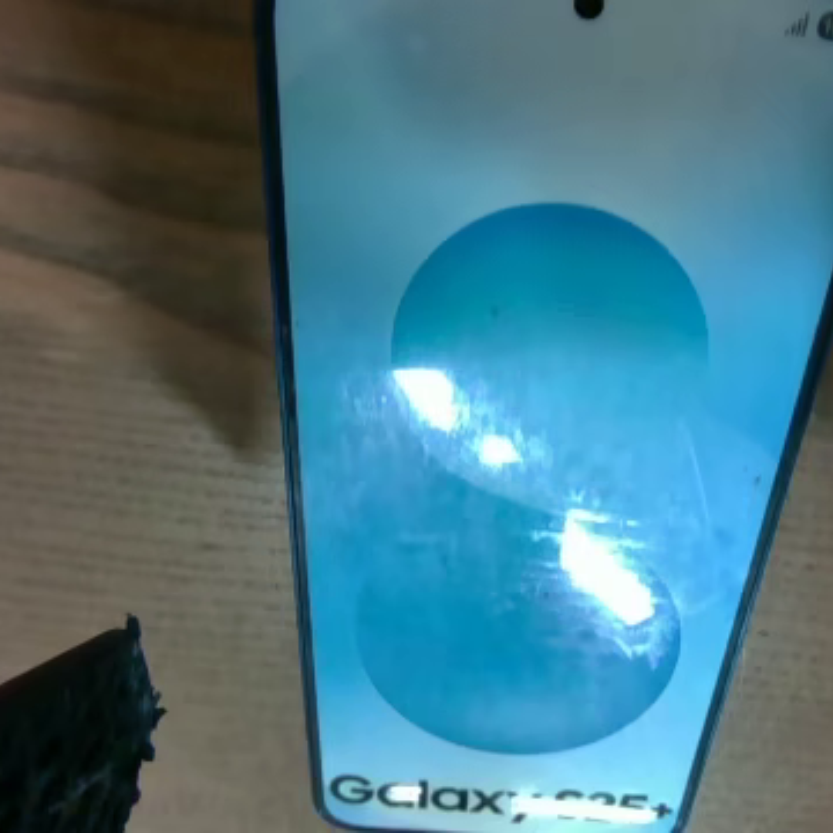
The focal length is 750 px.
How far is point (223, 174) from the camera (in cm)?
10.0
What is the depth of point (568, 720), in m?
0.14
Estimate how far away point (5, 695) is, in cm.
7.4
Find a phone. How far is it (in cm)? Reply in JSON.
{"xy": [575, 170], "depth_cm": 9.2}
